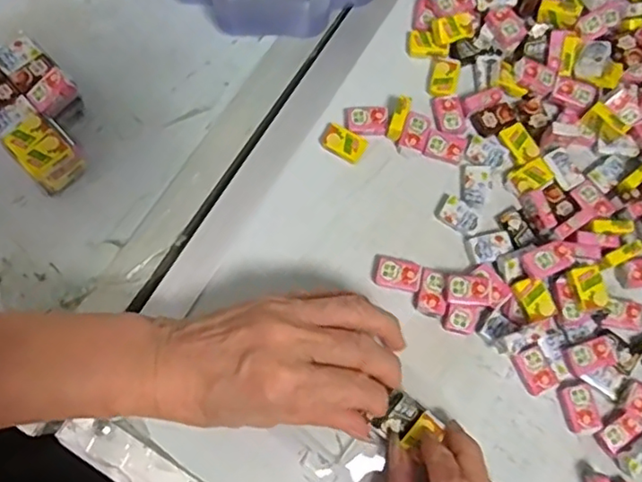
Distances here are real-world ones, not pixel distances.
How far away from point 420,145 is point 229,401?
7.88 inches

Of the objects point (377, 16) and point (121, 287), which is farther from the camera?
point (377, 16)

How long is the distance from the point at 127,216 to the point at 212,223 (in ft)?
0.18

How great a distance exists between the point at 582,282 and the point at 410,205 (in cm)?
11.1

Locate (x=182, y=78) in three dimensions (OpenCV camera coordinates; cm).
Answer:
(-9.4, -11.0, 40.2)

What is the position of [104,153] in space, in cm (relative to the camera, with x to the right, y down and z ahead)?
(-14.0, -5.7, 38.4)

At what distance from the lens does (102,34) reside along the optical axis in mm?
408

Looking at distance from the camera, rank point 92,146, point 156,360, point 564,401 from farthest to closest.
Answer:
1. point 92,146
2. point 564,401
3. point 156,360

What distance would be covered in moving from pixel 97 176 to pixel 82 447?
0.538ft

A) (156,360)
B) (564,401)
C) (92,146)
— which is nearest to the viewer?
(156,360)

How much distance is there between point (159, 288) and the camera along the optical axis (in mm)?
360

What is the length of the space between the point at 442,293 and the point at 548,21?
0.628ft

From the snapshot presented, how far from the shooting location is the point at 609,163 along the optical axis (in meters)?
0.38

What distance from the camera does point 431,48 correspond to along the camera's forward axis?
39.9cm

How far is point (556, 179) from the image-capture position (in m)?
0.38

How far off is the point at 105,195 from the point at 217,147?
7.7 cm

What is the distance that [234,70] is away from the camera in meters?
0.41

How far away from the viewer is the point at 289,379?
26.9 cm

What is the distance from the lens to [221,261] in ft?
1.20

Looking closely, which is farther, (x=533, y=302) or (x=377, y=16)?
(x=377, y=16)

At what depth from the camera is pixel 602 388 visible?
34.7cm

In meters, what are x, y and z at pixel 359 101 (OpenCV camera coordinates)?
(0.025, -0.092, 0.394)
